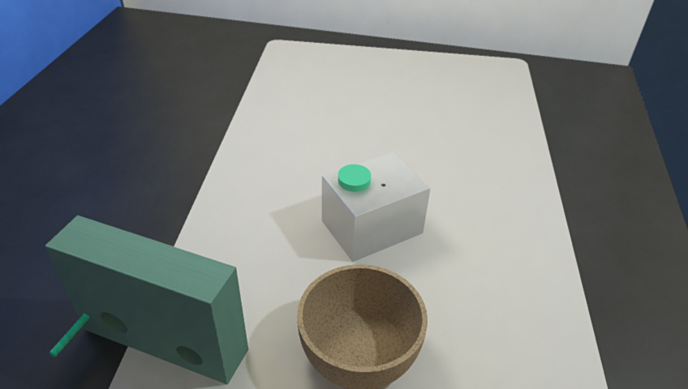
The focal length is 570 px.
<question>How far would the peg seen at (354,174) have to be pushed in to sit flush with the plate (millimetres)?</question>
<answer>8 mm</answer>
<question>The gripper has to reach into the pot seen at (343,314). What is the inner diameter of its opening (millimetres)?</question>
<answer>102 mm</answer>
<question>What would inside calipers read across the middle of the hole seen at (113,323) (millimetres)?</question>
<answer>27 mm</answer>
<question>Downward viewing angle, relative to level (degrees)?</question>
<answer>42 deg</answer>
